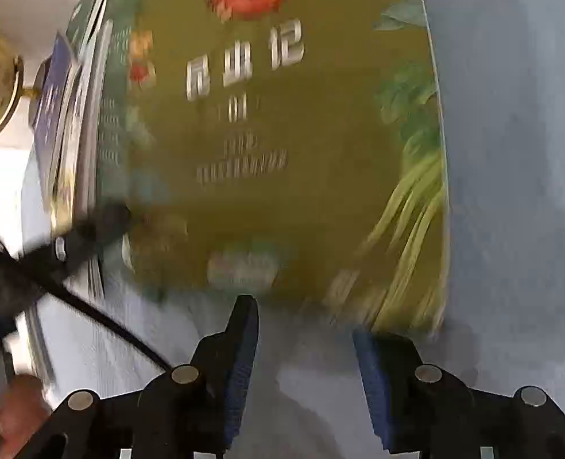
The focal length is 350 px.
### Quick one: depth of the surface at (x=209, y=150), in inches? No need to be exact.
6

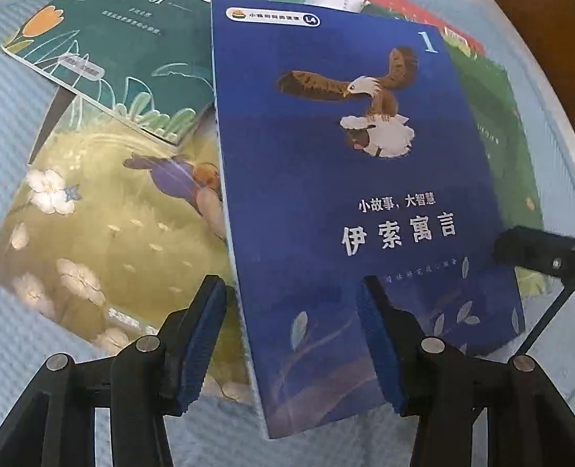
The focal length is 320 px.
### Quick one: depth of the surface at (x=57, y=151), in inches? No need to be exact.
5

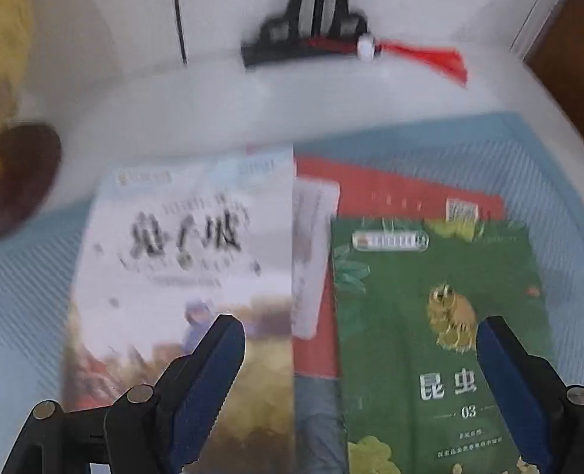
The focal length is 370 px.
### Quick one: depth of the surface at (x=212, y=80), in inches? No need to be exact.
14

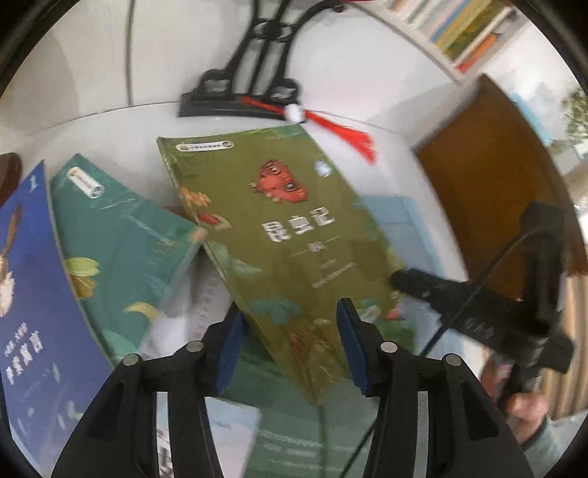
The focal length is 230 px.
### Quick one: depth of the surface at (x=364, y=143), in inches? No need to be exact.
11

